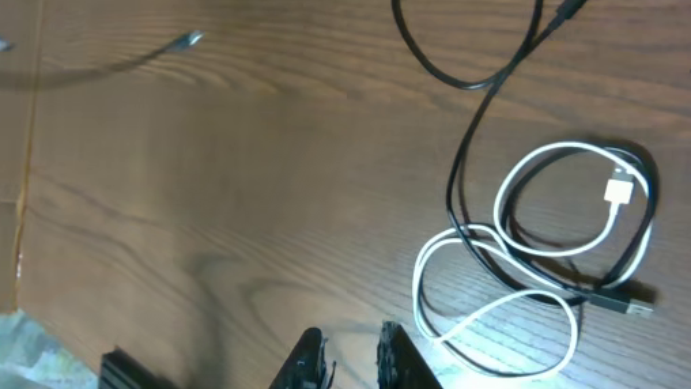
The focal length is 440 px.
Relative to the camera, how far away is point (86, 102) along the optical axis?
2.211 feet

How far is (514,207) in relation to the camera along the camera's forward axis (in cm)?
31.8

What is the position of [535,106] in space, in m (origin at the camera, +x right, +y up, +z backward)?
(0.134, 0.062, -0.312)

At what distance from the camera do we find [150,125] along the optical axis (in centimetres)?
57.7

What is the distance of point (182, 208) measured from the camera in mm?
535

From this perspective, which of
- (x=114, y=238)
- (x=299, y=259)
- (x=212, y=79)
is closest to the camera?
(x=299, y=259)

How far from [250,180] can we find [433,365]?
0.848 feet

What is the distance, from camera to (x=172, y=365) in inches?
21.42

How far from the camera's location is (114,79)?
629 mm

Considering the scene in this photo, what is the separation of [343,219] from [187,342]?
0.905 ft

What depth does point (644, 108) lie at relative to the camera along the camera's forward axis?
0.28 meters

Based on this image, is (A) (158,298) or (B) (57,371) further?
(B) (57,371)

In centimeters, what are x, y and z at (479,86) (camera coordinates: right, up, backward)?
(10.1, 8.1, -33.4)

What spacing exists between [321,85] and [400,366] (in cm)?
37.2

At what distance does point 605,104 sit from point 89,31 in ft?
2.32

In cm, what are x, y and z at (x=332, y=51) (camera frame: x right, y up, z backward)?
(-1.2, 13.3, -41.3)

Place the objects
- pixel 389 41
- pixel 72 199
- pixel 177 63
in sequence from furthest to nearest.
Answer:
pixel 72 199 > pixel 177 63 > pixel 389 41

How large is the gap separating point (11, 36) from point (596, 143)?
884 millimetres

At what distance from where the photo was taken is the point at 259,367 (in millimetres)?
460

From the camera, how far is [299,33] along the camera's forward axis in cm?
43.6

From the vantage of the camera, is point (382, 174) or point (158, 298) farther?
point (158, 298)

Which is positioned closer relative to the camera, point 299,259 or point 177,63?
point 299,259

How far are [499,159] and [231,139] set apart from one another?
291 mm
